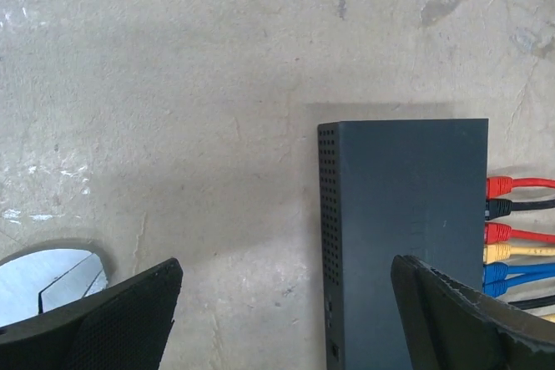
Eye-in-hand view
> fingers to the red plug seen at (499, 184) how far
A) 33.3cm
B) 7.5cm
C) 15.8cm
C) 15.8cm
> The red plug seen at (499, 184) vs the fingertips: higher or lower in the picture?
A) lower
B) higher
B) higher
